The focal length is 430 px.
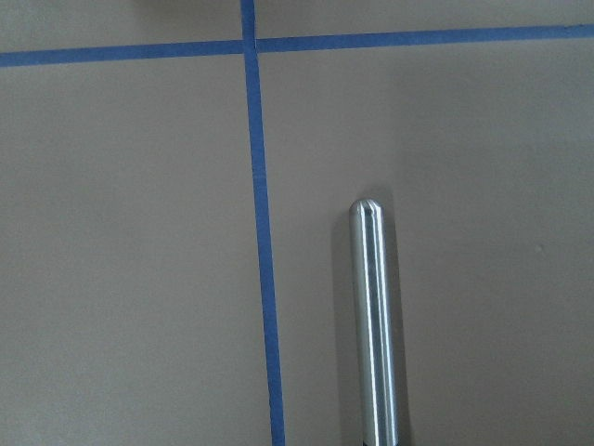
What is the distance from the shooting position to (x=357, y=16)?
31.0cm

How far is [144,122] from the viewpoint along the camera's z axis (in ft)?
1.00

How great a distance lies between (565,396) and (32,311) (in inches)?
15.67

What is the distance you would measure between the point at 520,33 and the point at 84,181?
332 millimetres

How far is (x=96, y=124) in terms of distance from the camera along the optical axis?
303 mm

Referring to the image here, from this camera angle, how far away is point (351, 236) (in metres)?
0.31

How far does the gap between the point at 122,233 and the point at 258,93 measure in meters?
0.14

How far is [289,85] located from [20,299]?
9.55 inches

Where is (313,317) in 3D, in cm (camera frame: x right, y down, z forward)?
(1.1, 6.7, 31.3)

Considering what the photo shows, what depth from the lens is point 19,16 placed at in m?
0.30

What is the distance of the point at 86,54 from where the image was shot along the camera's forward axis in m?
0.30

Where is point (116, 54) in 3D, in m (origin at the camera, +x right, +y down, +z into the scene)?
(-0.127, -0.120, 0.302)

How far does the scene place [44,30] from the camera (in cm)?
29.9

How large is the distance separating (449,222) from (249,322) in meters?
0.16

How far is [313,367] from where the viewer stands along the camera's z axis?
1.032 feet

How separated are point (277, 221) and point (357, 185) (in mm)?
64

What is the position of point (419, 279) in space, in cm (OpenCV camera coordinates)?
(8.9, 3.9, 31.8)

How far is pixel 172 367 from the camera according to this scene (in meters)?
0.31
